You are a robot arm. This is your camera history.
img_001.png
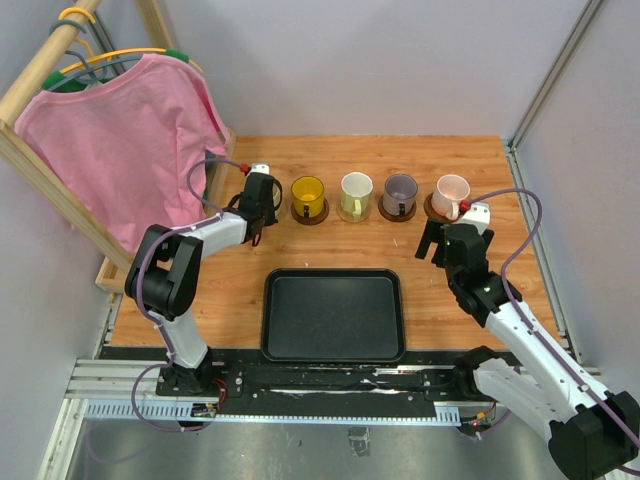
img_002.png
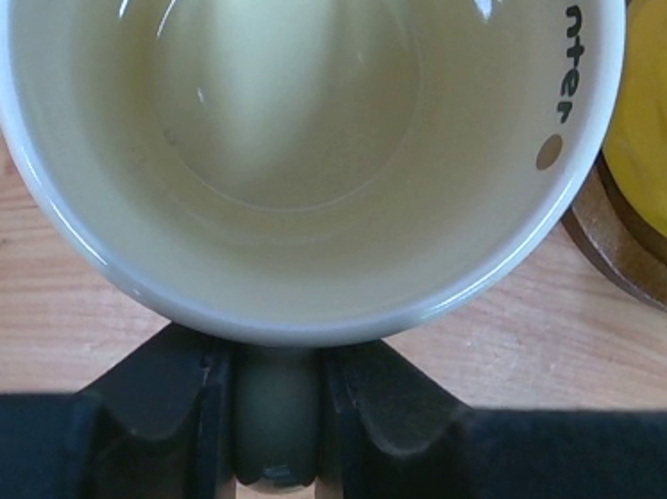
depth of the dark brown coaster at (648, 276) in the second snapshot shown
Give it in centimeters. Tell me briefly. Maybe 19.0 centimetres.
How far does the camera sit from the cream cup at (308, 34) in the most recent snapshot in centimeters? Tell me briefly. Somewhere near 13.1 centimetres.
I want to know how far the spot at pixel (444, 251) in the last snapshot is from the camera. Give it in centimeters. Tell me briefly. Estimated at 10.1 centimetres.
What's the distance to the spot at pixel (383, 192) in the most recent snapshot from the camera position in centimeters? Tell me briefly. Estimated at 13.0 centimetres.
